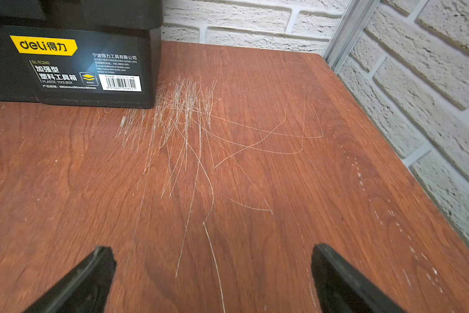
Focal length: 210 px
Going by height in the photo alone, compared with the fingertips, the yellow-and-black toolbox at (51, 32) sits higher.
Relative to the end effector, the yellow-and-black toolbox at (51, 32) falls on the left.
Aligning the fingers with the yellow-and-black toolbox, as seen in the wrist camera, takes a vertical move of 8.6 centimeters up.
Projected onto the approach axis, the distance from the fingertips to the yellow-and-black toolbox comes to 14.6 centimeters.
